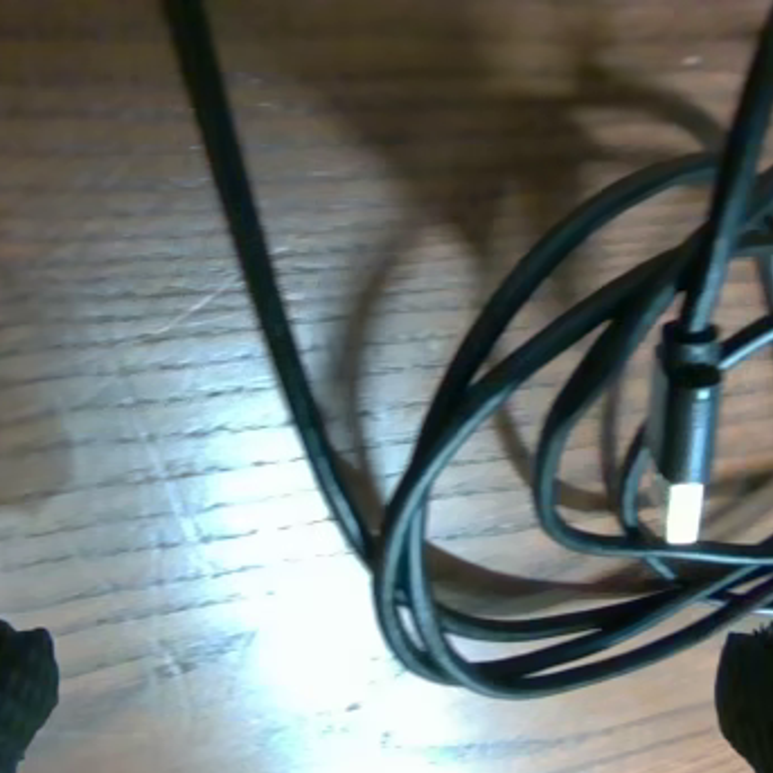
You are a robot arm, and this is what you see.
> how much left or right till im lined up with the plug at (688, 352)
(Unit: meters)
right 0.041
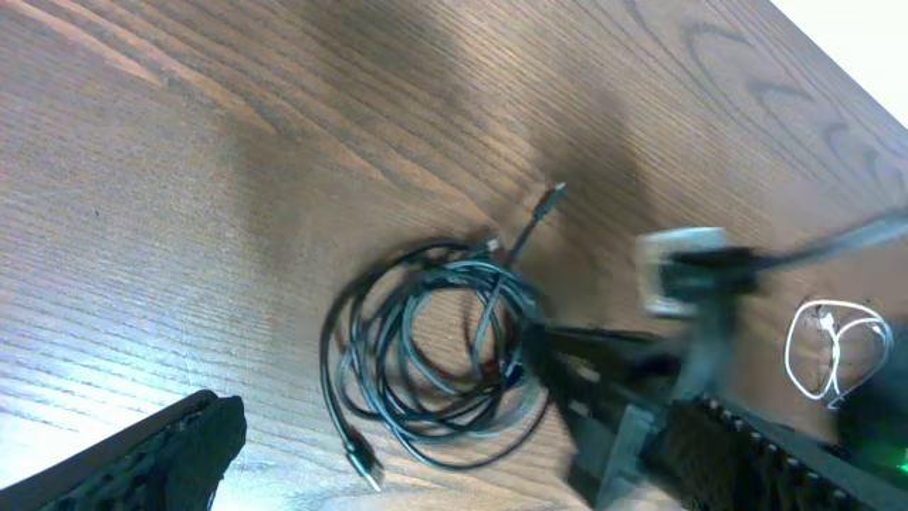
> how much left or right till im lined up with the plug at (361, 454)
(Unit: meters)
left 0.059
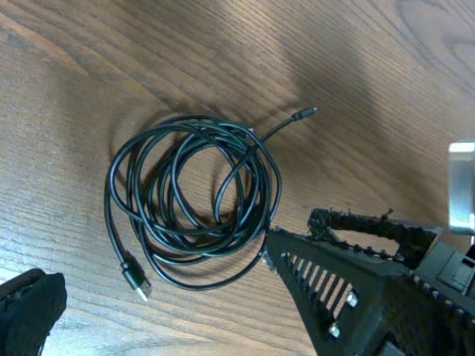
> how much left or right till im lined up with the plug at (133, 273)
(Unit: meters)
left 0.072
